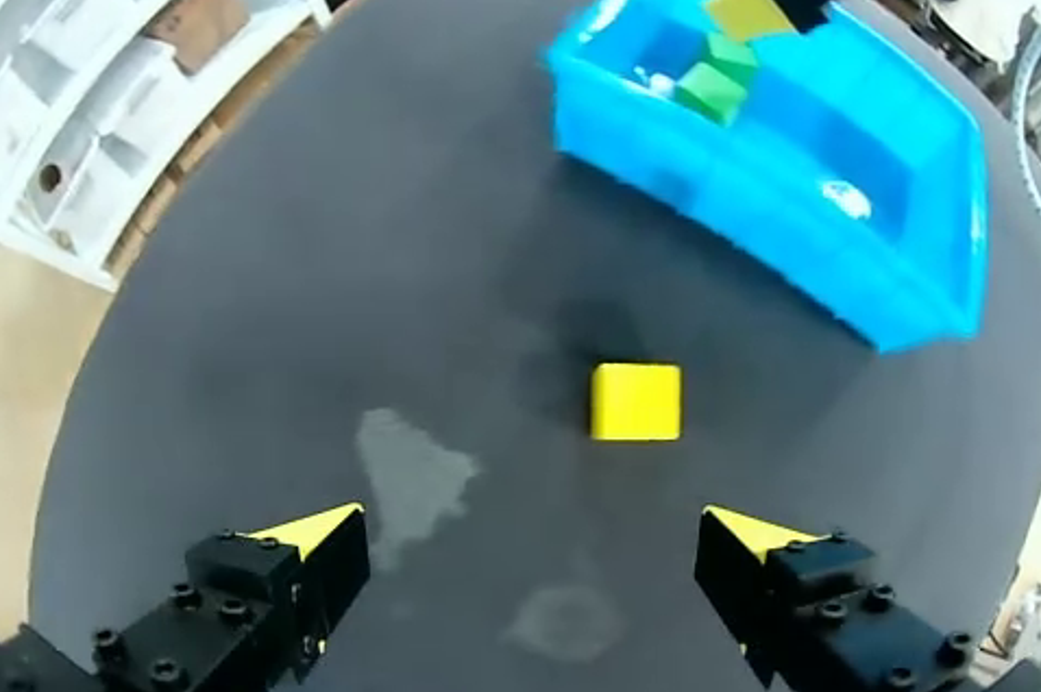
What distance separates the yellow cube @ (637, 397) from the camera? Reply in plain English.

The yellow cube @ (637, 397) is at a depth of 18 centimetres.

How far off is the green cube @ (715, 96) from whoever took this picture? Reply in plain English.

Judging by eye, the green cube @ (715, 96) is 20 centimetres from the camera.

How wide should I open the fingers to get around the yellow cube @ (637, 397)? Reply in plain English.

The real-world width of the yellow cube @ (637, 397) is close to 4 centimetres.

